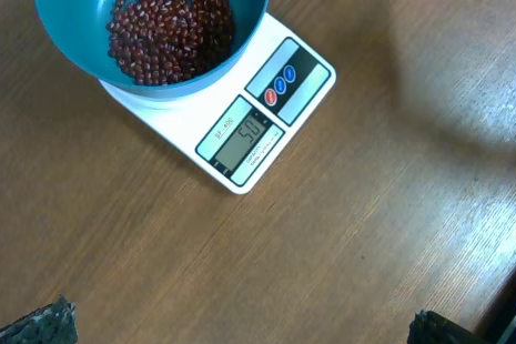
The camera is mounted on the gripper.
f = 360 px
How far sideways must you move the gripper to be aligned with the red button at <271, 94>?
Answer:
0.022m right.
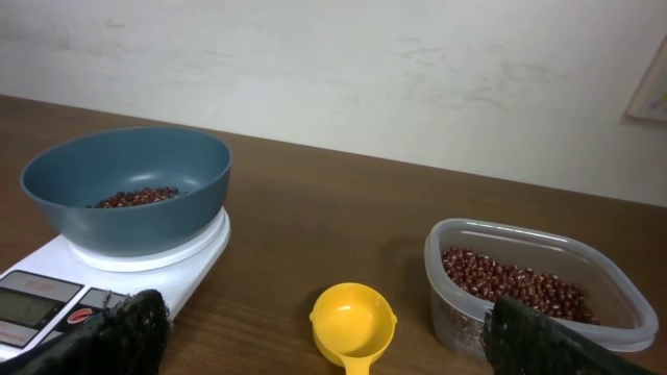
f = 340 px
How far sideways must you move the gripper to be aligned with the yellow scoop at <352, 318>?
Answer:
0.019m right.
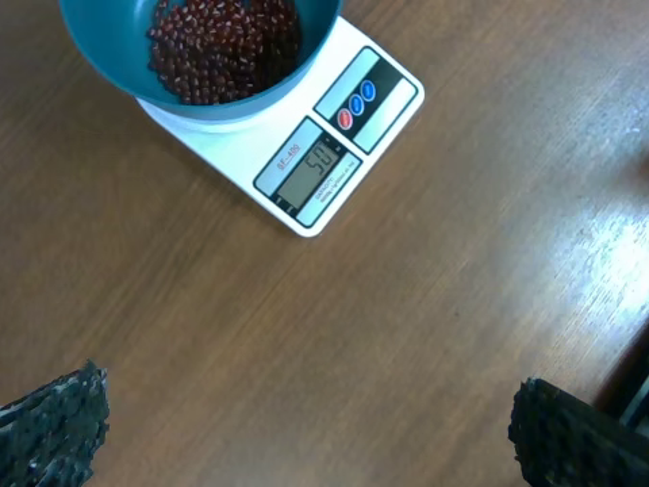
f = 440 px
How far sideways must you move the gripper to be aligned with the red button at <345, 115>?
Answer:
0.022m right.
